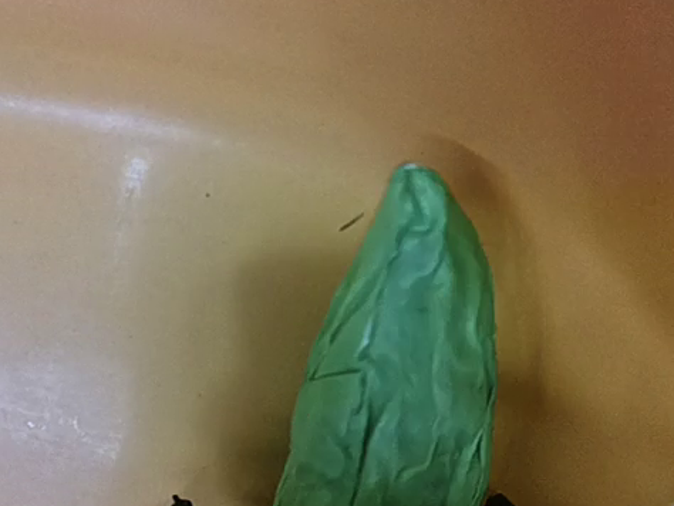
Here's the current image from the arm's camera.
What is the distance between the camera and the wrinkly green veggie @ (394, 391)? Use a full sentence.
Answer:
From the lens, the wrinkly green veggie @ (394, 391) is about 74 mm away.
What distance separates the spot at pixel (47, 354) from the camera? Use a full sentence.
Answer:
Relative to the camera, the spot at pixel (47, 354) sits at a depth of 94 mm.
Tell me how far into the scene the spot at pixel (430, 378) sits, measured from the camera. Use a full sentence.
Answer:
In this image, the depth of the spot at pixel (430, 378) is roughly 75 mm.
From the viewpoint of this shot, is the spot at pixel (388, 253) under 120 mm away?
Answer:
yes
what is distance between the spot at pixel (374, 341) and the wrinkly green veggie @ (394, 391)
Use a full sentence.
Answer:
A string stretched from the spot at pixel (374, 341) to the wrinkly green veggie @ (394, 391) would measure 9 mm.
